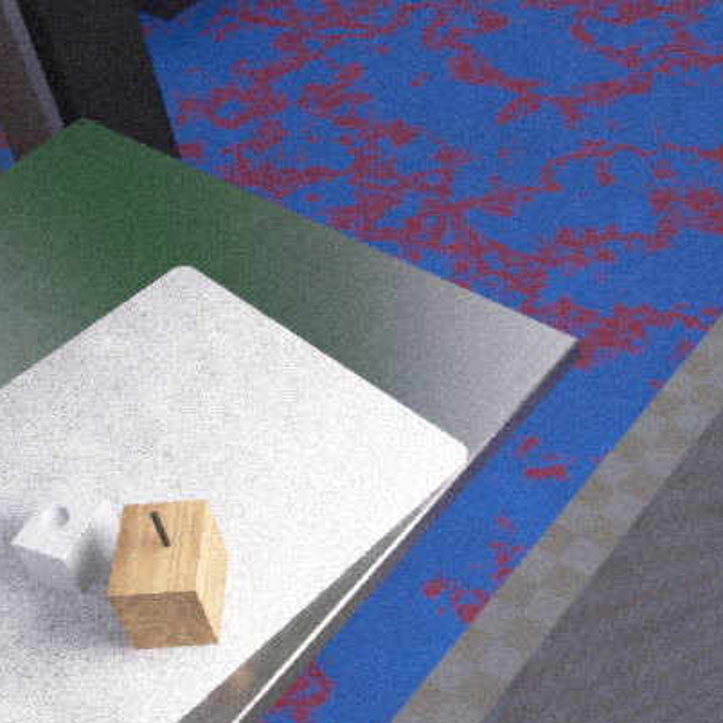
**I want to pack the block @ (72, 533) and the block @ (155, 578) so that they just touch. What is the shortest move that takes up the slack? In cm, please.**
around 3.2 centimetres

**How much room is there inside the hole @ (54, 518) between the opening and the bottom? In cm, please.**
around 1.1 centimetres

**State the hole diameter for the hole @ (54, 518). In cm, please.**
around 2.4 centimetres

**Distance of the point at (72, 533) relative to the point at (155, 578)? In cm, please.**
around 10.4 centimetres

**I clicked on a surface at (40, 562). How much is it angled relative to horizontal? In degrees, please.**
around 89 degrees

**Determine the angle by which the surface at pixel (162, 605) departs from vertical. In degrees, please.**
around 0 degrees

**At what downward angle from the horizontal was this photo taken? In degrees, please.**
around 46 degrees

